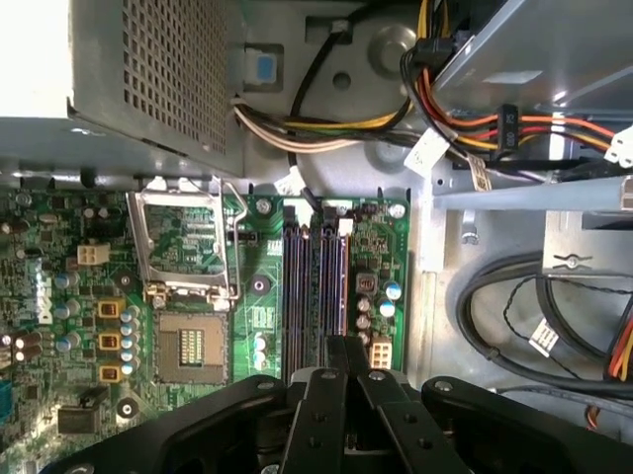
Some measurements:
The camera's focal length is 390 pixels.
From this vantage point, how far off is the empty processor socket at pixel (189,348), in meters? Roughly 0.218 m from the viewpoint.
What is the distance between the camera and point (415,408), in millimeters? It's 96 mm away.
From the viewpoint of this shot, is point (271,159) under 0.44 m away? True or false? true
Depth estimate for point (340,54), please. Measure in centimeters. It's 21.3 cm away.
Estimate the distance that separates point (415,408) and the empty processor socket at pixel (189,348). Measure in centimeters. They're about 15.6 cm apart.
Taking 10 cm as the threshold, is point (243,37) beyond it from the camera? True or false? true
